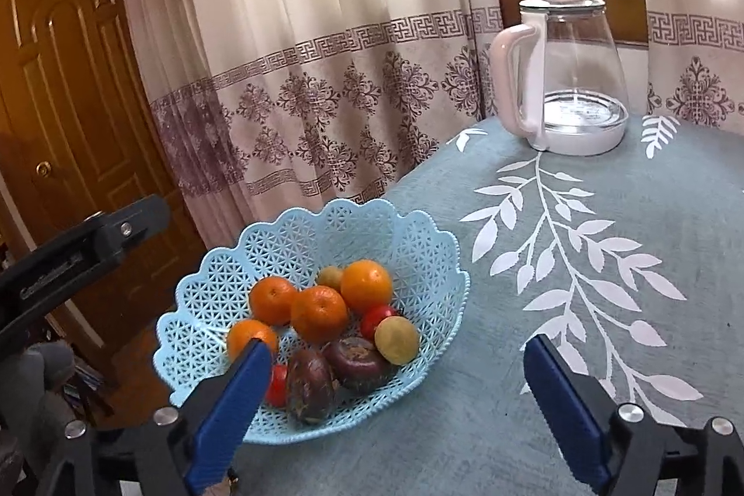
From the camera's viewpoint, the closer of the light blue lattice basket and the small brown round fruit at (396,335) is the small brown round fruit.
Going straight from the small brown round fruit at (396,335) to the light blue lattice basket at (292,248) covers 15 cm.
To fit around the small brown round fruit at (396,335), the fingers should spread 3 cm.
